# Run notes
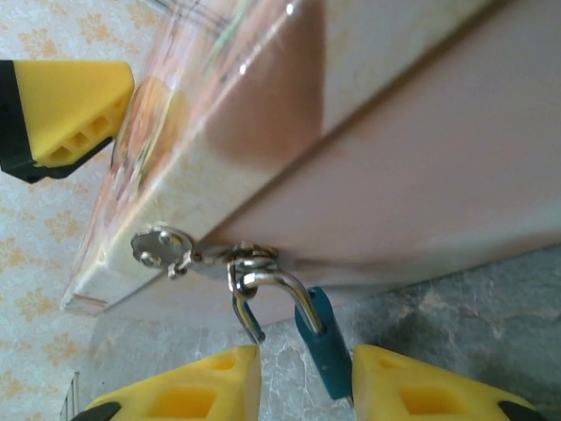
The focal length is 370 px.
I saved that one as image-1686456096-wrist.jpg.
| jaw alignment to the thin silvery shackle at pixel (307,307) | Left 0.000 meters and up 0.012 meters |
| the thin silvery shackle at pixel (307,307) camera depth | 0.094 meters |
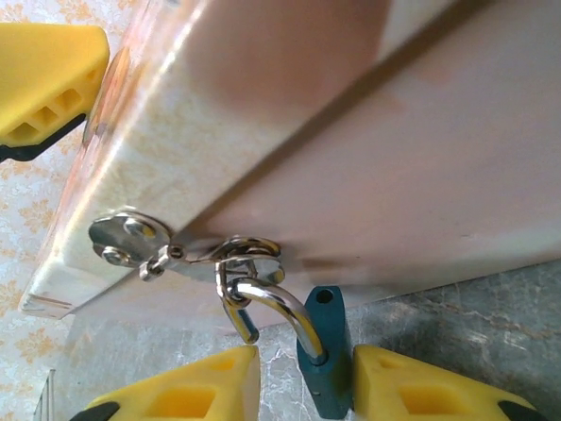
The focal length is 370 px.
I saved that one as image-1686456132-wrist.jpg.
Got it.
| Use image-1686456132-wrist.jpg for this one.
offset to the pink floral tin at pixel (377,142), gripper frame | Right 0.009 meters, up 0.061 meters and back 0.019 meters |
